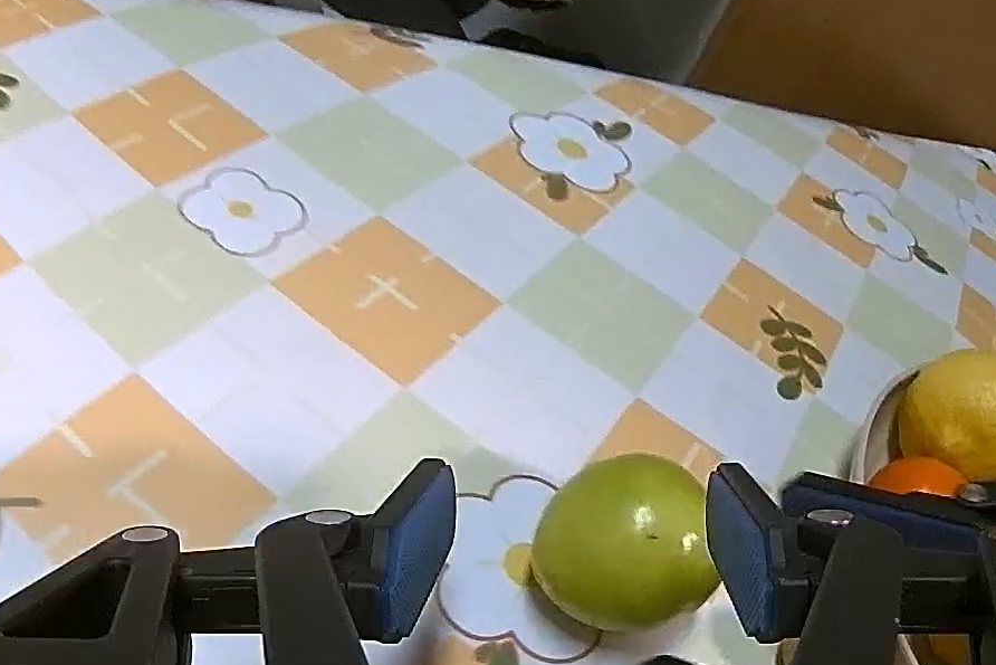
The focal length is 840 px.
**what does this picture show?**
a gripper with its jaws on either side of a green fruit on a patterned tablecloth, with a bowl of fruit off to the right.

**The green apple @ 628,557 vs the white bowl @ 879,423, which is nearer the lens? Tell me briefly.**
That would be the green apple.

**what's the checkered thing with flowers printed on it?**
it's a tablecloth.

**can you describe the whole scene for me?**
a black gripper with blue pads reaches over a table covered in a checkered cloth with white, green and orange squares, flowers and leaves. a round green fruit sits between its two jaws. at the right edge there's a pale bowl holding yellow and orange fruit, partly hidden by the gripper.

